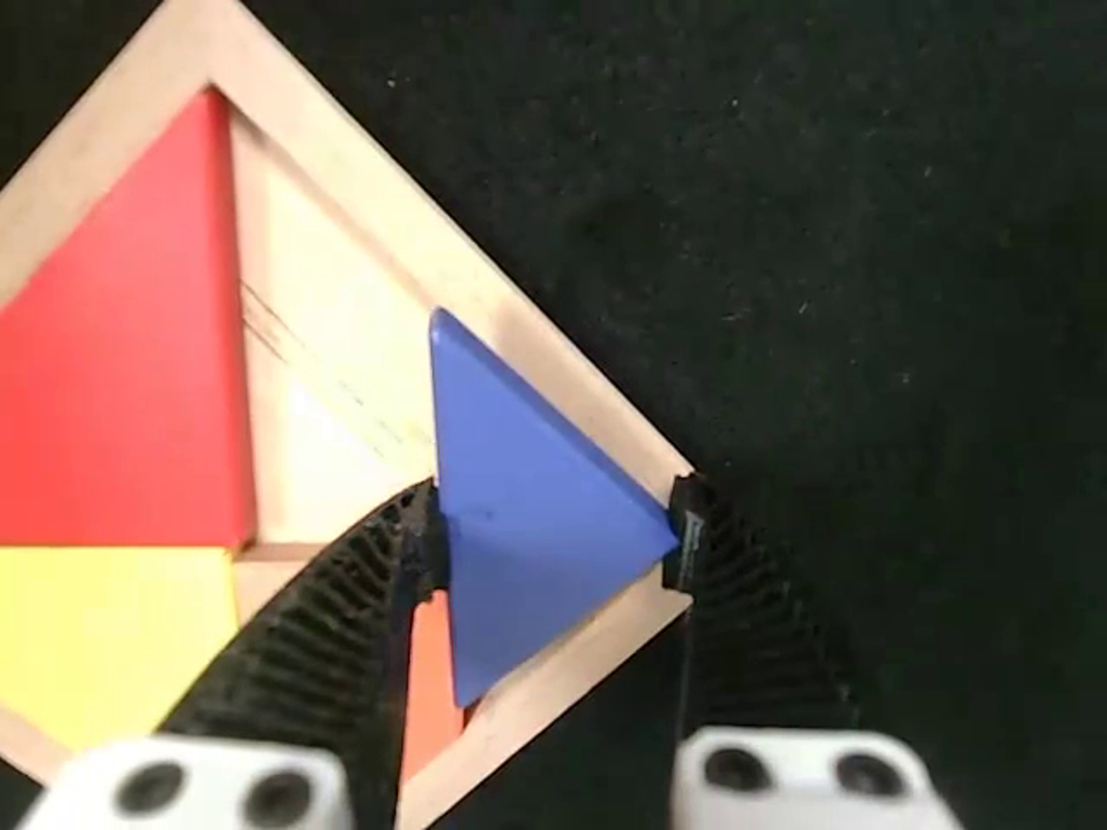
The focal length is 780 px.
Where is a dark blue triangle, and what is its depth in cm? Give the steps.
Position in the image: (550, 526)
Opposite edges: (442, 508), (645, 492)
Apparent size = √((645 − 442)² + (508 − 492)²) = 204 px
Actual size ≈ 3.3 cm
Depth = focal length × actual size ÷ apparent size = 780 × 3.3 ÷ 204 = 12.6 cm
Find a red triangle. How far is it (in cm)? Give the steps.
Position in the image: (125, 424)
Opposite edges: (127, 173), (127, 543)
Apparent size = 543 − 173 = 370 px
Actual size ≈ 5.8 cm
Depth = focal length × actual size ÷ apparent size = 780 × 5.8 ÷ 370 = 12.2 cm
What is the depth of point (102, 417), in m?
0.123
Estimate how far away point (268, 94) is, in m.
0.116
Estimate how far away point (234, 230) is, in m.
0.123
